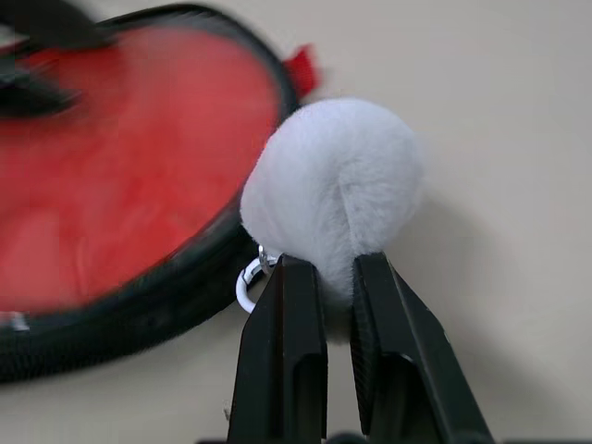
how wide would u say the fluffy white ball is
36 mm
